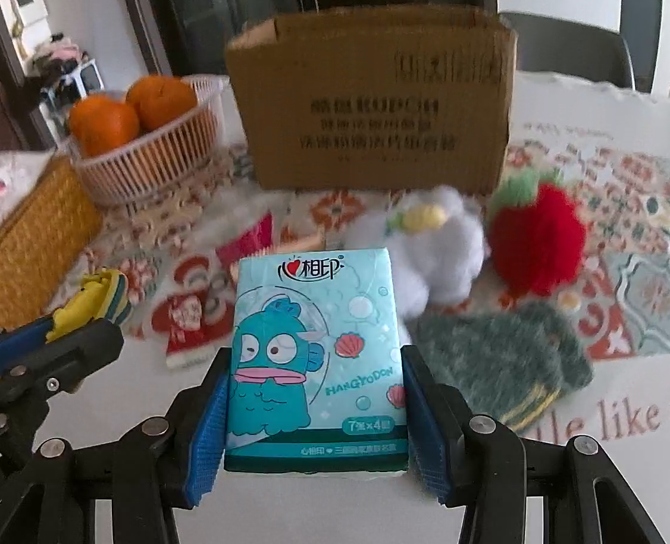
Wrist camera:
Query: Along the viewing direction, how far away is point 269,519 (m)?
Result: approx. 0.161 m
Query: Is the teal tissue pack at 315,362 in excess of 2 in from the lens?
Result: yes
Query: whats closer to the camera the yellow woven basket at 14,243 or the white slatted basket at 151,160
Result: the yellow woven basket
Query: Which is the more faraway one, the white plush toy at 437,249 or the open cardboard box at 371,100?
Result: the open cardboard box
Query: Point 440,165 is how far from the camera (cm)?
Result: approx. 29.8 cm
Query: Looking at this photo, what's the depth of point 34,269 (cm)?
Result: approx. 26.9 cm
